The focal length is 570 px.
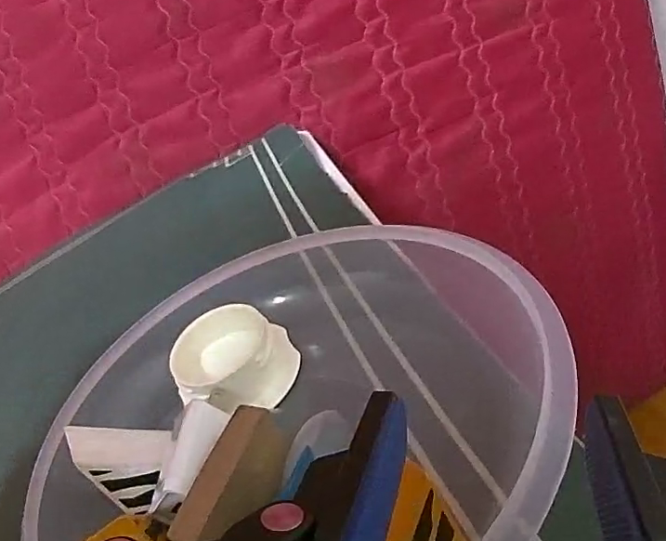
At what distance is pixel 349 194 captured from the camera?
0.41m

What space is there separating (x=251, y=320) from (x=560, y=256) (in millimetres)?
609

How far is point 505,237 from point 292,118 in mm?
315

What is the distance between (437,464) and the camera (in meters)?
0.19

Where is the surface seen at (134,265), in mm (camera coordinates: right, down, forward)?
(-165, -3, 452)

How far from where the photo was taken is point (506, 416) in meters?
0.19

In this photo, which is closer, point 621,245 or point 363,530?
point 363,530

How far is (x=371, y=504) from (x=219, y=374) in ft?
0.52

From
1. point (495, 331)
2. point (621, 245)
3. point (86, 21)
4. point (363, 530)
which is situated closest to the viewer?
point (363, 530)

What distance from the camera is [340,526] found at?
0.267 ft

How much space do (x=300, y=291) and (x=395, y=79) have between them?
40.6cm

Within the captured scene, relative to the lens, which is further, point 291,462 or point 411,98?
point 411,98

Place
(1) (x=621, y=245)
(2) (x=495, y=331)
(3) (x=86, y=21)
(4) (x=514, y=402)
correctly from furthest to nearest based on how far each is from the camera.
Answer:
(1) (x=621, y=245) → (3) (x=86, y=21) → (2) (x=495, y=331) → (4) (x=514, y=402)

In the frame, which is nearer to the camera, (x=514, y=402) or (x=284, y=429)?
(x=514, y=402)

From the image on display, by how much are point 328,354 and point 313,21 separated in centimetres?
44.1

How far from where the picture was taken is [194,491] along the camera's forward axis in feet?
0.59

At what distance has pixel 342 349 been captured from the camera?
0.26m

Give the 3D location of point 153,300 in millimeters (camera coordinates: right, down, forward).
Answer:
(-126, 21, 386)

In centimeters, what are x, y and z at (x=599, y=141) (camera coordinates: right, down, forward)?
(35.3, -17.6, 70.0)

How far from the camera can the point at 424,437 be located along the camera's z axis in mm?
203

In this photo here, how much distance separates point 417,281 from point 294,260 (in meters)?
0.07

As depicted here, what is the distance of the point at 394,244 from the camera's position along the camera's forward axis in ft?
0.86

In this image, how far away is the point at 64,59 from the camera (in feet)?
1.79
